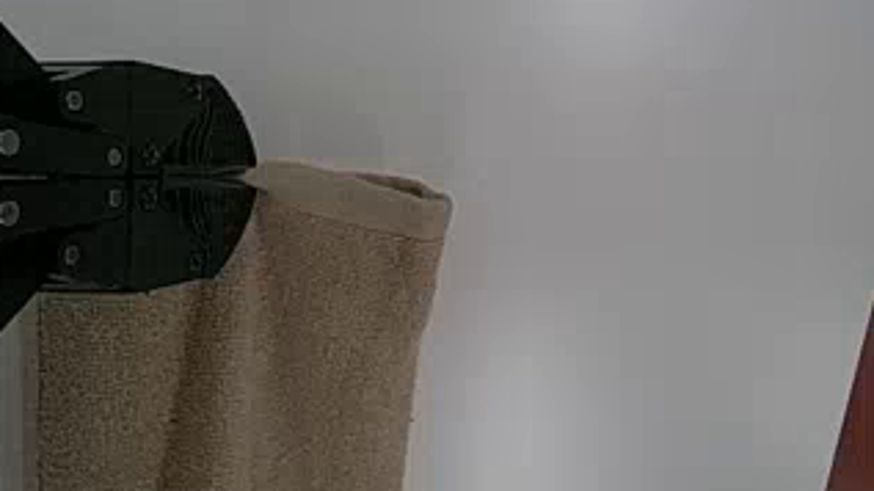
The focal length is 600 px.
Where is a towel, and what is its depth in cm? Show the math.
Pixel: (221, 395)
Edges: (31, 336), (420, 336)
Size in the image = 420 − 31 = 389 px
Real size ≈ 14.2 cm
Depth = focal length × real size ÷ size in the image = 600 × 14.2 ÷ 389 = 21.9 cm
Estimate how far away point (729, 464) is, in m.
0.42
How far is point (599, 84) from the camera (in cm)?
30.7
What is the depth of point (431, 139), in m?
0.27
